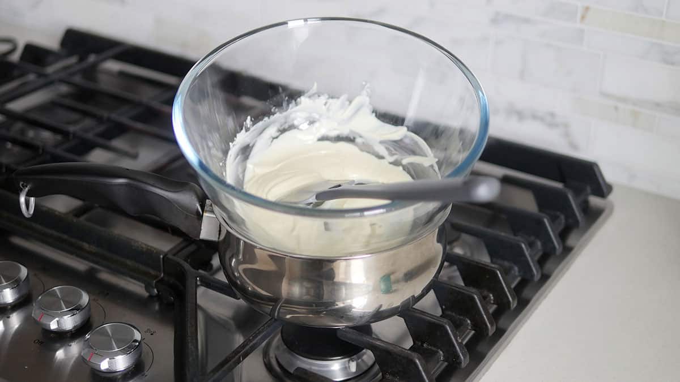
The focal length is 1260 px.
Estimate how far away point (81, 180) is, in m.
0.91
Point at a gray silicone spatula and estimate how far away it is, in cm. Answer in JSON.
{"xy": [410, 192], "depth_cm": 78.5}
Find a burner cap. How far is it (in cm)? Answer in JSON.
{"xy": [319, 357], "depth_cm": 89.4}
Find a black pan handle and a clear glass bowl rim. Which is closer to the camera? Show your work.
Black pan handle: at (120, 191), depth ≈ 89.8 cm
Clear glass bowl rim: at (302, 210), depth ≈ 78.6 cm
Comparison: 78.6 < 89.8
Answer: clear glass bowl rim
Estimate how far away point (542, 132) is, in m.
1.14
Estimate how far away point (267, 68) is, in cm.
100.2
